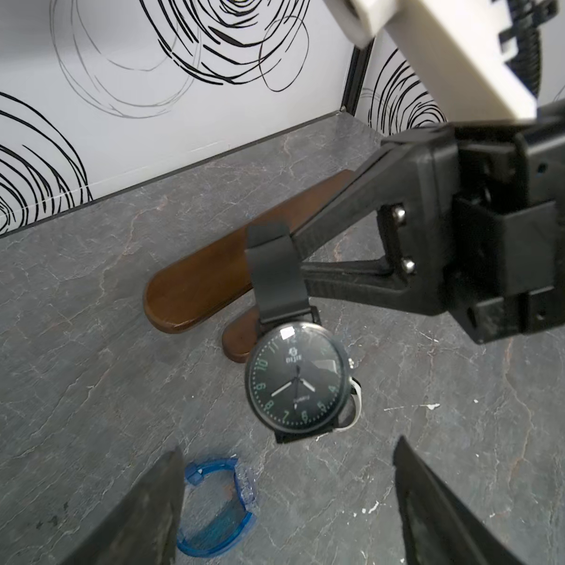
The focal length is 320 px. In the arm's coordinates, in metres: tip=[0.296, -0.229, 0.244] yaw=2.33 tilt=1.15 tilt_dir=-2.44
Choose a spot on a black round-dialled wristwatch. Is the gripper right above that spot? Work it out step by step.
Black round-dialled wristwatch: at (295, 382)
Where the gripper would land: (255, 527)
Error right in the picture ≈ 0.004 m
Error up in the picture ≈ 0.026 m
Picture right, in the arm's axes = (cos(yaw), sin(yaw)) = (cos(2.33), sin(2.33)) = (-0.688, 0.725)
Picture up, in the arm's axes = (-sin(yaw), cos(yaw)) = (-0.725, -0.688)
Move = error right × picture right + error up × picture up = 0.004 × (-0.688, 0.725) + 0.026 × (-0.725, -0.688) = (-0.022, -0.015) m
Target = tip + move = (0.296, -0.229) + (-0.022, -0.015) = (0.274, -0.244) m
Length of the move = √((-0.022)² + (-0.015)²) = 0.027 m
Lined up (within 0.02 m)? 0.027 ≥ 0.02, so no
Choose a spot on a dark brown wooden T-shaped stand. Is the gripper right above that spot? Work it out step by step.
Dark brown wooden T-shaped stand: at (199, 288)
Where the gripper would land: (255, 527)
Error right in the picture ≈ -0.054 m
Error up in the picture ≈ 0.127 m
Picture right, in the arm's axes = (cos(yaw), sin(yaw)) = (cos(2.33), sin(2.33)) = (-0.688, 0.725)
Picture up, in the arm's axes = (-sin(yaw), cos(yaw)) = (-0.725, -0.688)
Move = error right × picture right + error up × picture up = -0.054 × (-0.688, 0.725) + 0.127 × (-0.725, -0.688) = (-0.055, -0.127) m
Target = tip + move = (0.296, -0.229) + (-0.055, -0.127) = (0.241, -0.356) m
Length of the move = √((-0.055)² + (-0.127)²) = 0.138 m
Lined up (within 0.02 m)? 0.138 ≥ 0.02, so no
